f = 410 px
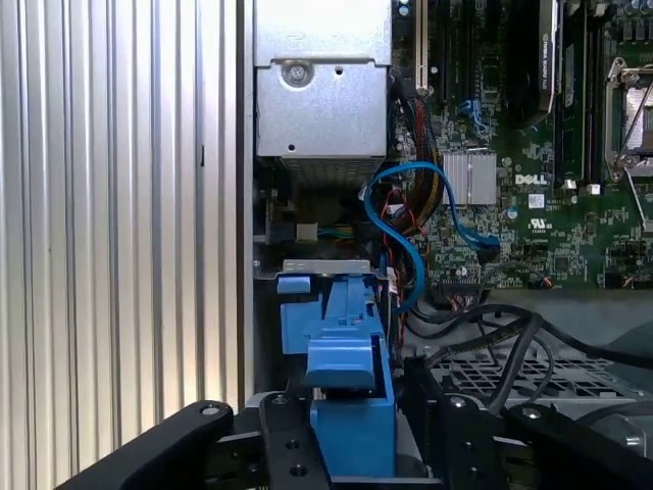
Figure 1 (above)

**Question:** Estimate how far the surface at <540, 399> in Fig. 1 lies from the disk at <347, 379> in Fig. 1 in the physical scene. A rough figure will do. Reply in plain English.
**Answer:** roughly 8 inches

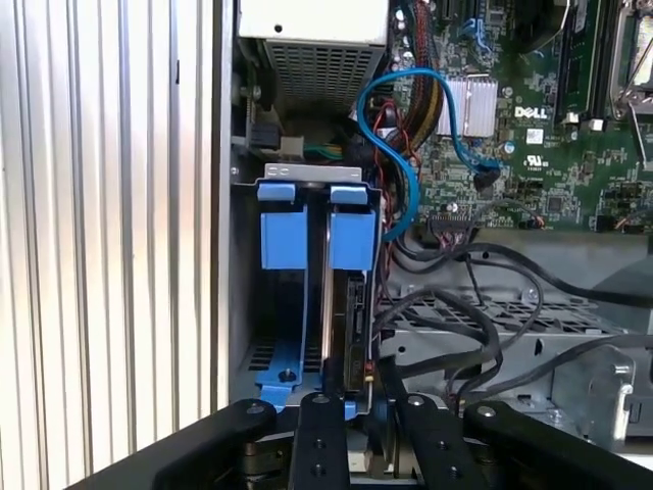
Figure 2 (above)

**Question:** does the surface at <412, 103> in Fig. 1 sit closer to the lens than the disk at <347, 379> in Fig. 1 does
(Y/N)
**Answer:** N.

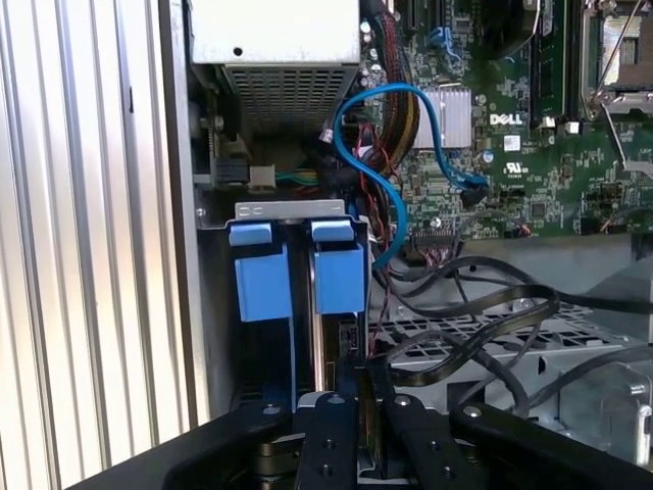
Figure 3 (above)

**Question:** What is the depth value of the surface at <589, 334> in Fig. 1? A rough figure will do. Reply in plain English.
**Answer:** The surface at <589, 334> in Fig. 1 sits about 14 inches away.

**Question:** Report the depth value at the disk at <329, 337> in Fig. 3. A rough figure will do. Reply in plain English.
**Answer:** About 7 inches.

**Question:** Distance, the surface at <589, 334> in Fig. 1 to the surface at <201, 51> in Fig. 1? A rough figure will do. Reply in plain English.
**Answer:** Roughly 17 inches in a straight line.

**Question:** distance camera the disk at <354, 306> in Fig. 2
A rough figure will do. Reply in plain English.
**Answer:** Roughly 8 inches from the viewpoint.

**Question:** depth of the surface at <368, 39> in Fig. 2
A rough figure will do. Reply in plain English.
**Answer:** Around 7 inches.

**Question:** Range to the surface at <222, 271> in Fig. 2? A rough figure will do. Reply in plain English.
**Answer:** Estimated at 7 inches.

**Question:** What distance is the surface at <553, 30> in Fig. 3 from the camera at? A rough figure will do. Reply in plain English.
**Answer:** Approximately 11 inches.

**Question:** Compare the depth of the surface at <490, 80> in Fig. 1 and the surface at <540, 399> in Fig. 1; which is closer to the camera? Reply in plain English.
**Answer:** It's the surface at <540, 399> in Fig. 1.

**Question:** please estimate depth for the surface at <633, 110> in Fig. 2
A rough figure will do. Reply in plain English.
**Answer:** About 12 inches from the camera.

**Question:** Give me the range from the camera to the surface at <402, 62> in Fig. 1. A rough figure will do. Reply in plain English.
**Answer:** Somewhere near 13 inches.

